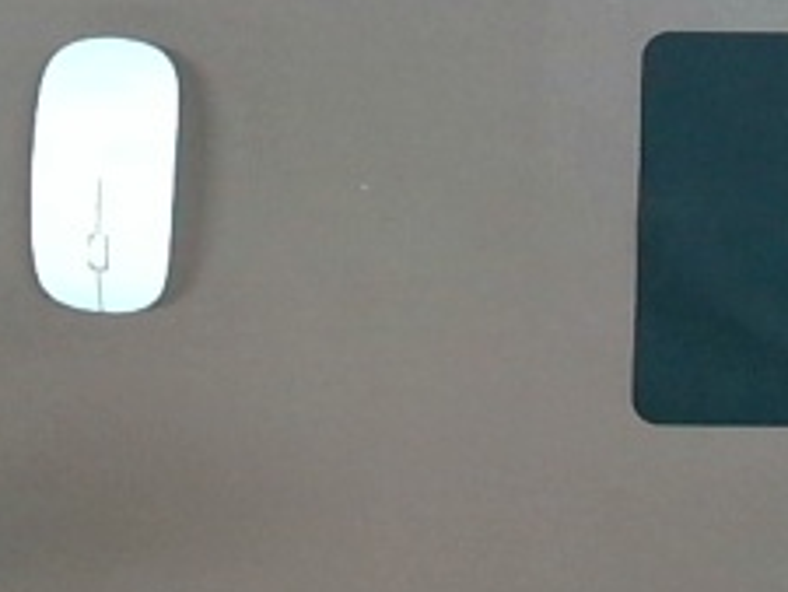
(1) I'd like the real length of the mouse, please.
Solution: 11.3 centimetres.
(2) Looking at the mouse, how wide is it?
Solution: 5.7 centimetres.
